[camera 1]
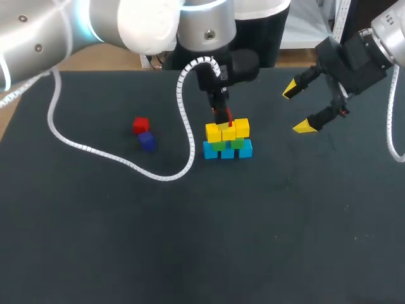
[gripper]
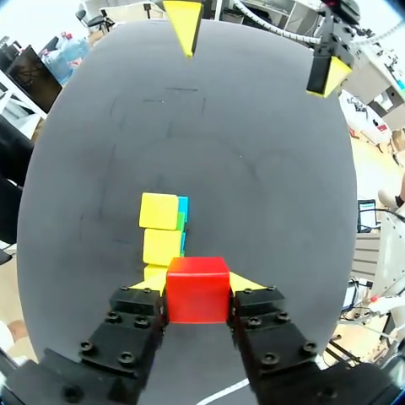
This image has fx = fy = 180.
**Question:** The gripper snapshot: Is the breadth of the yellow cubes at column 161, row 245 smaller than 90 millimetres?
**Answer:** yes

